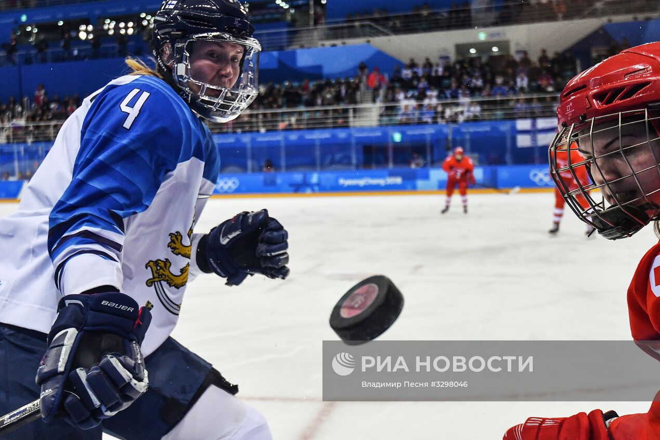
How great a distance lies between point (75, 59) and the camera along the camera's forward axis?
1521cm

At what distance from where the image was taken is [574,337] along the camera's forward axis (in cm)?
277

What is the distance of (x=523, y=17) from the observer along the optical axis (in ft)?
44.9

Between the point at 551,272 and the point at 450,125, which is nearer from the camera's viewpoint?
the point at 551,272

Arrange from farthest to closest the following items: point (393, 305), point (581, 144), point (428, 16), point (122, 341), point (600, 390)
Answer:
1. point (428, 16)
2. point (600, 390)
3. point (393, 305)
4. point (581, 144)
5. point (122, 341)

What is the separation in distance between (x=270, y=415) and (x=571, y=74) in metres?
12.3

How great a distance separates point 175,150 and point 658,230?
2.79 feet

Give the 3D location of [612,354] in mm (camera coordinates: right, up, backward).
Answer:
(1125, -536, -2477)

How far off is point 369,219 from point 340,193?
196 inches

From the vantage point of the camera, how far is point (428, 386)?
2163 millimetres

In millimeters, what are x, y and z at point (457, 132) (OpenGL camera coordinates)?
(2685, 1855, -13061)

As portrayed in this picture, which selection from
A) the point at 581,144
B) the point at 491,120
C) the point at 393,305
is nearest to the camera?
the point at 581,144

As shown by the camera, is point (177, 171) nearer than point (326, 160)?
Yes

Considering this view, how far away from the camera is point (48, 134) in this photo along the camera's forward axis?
507 inches

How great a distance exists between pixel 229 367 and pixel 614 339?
5.51ft

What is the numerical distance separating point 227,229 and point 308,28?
53.0ft

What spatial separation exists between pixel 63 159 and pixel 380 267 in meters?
3.73

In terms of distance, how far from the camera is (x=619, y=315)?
10.3 feet

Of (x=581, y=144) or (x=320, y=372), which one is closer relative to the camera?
(x=581, y=144)

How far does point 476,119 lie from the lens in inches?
517

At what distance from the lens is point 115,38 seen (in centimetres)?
1568

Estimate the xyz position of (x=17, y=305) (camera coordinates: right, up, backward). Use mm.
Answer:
(-529, -145, -1041)

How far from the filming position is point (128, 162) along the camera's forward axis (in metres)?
0.96
